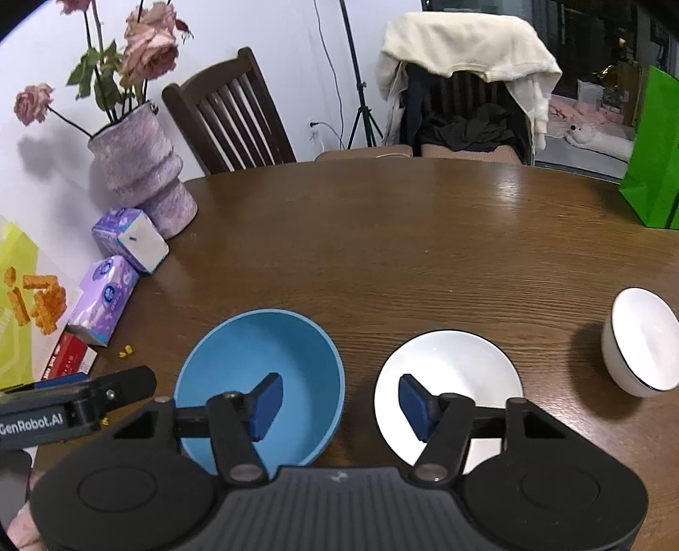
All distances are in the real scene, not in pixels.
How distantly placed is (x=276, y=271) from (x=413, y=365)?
0.782 feet

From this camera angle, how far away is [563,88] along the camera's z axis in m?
2.172

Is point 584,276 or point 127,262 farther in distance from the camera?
point 127,262

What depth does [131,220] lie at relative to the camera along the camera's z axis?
0.410 m

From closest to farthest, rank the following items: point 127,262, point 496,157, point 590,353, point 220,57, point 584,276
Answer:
point 590,353, point 584,276, point 127,262, point 220,57, point 496,157

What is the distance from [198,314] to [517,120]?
1275 millimetres

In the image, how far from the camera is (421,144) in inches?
42.27

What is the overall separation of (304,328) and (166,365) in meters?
0.221

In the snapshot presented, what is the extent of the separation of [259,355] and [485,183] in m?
0.434

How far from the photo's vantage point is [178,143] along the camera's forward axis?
2.116ft

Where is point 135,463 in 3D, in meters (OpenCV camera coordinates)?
(-0.043, 0.033, 0.050)

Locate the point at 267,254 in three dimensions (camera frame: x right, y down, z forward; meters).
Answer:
(-0.106, -0.072, 0.442)

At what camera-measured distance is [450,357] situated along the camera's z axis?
0.259 meters

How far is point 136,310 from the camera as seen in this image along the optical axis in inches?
17.14

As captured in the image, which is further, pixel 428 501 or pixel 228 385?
pixel 228 385

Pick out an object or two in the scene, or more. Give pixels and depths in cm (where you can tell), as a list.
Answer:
- brown desk (424, 237): 40.5 cm
- white bowl (449, 377): 26.6 cm
- blue bowl (259, 373)

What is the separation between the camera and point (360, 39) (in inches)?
44.44

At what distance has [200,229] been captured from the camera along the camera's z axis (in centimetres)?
52.3
